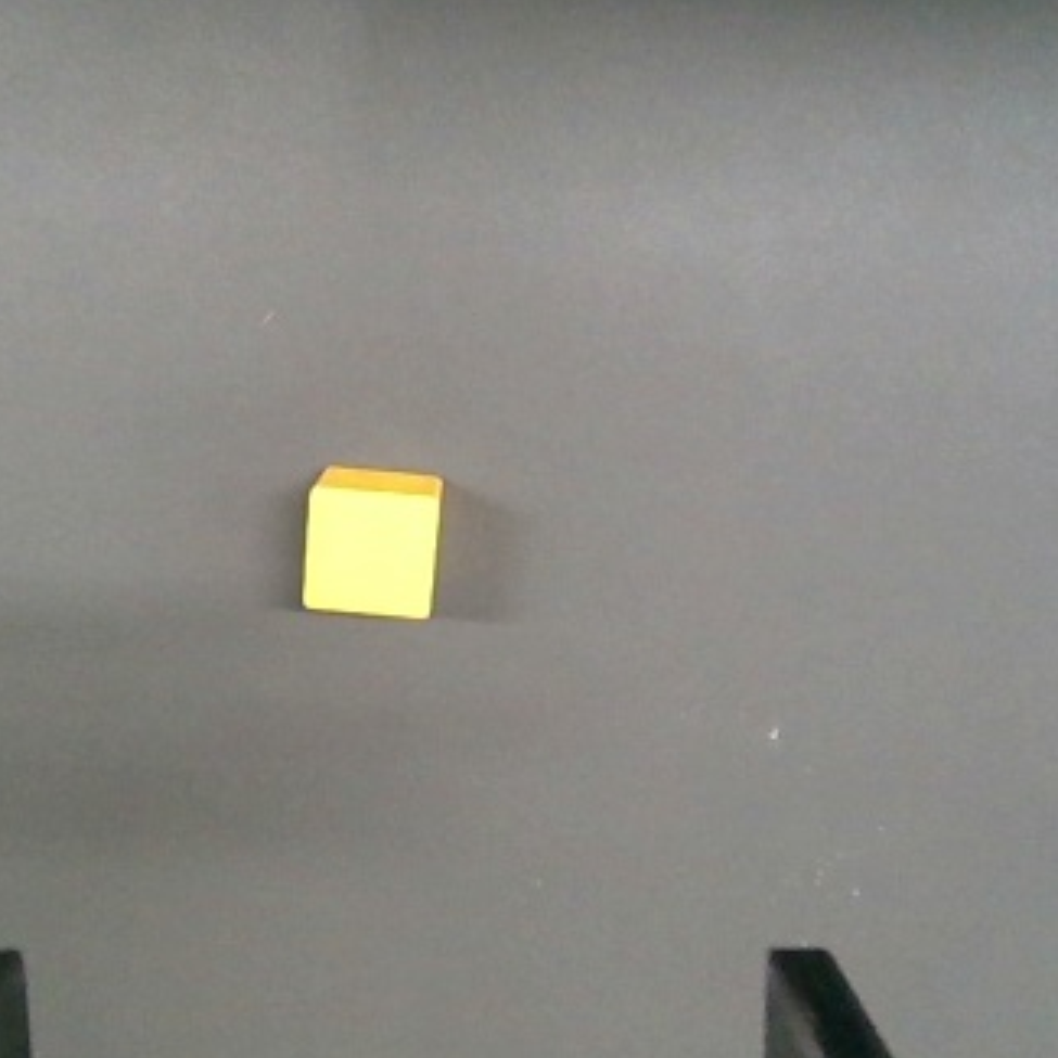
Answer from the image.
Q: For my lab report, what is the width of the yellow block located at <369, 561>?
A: 5.1 cm
